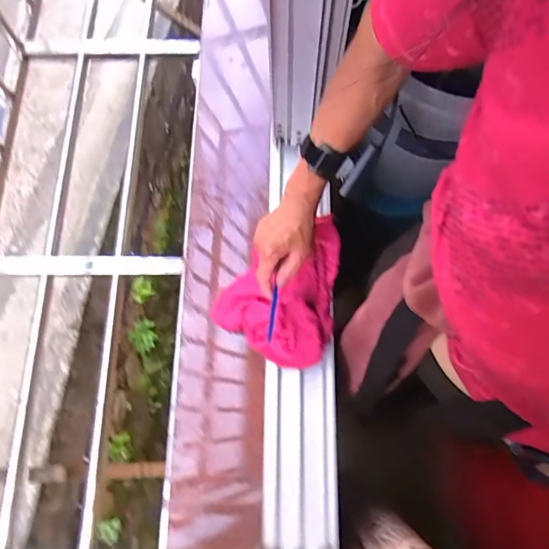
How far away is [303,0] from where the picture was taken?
500 millimetres

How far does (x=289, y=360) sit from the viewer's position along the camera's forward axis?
1.960ft

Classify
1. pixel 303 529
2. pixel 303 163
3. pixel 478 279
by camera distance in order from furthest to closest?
pixel 303 529 > pixel 303 163 > pixel 478 279

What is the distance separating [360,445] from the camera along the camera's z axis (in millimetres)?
1039

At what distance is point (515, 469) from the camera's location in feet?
3.01

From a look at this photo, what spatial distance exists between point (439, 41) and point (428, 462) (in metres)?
0.97

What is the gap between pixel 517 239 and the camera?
0.753 feet

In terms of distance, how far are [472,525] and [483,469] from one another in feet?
0.40

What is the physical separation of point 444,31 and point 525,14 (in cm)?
6.6

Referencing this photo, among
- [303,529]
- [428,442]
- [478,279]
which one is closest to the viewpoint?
[478,279]

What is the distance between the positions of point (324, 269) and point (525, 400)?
36.6cm

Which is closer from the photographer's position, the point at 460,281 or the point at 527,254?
the point at 527,254

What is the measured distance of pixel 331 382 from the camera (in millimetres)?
614

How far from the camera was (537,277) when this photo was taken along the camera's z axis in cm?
22.9

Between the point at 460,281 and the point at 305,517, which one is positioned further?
the point at 305,517

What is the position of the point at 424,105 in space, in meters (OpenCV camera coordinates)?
(0.213, -0.238, 0.622)

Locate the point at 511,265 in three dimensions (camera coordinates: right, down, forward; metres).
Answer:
(0.133, -0.005, 0.240)

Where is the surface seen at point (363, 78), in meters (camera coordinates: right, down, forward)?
(0.089, -0.194, 0.439)

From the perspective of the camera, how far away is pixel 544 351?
10.07 inches

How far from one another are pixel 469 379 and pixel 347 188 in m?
0.27

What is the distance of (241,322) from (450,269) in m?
0.39

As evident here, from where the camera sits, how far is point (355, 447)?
40.85 inches
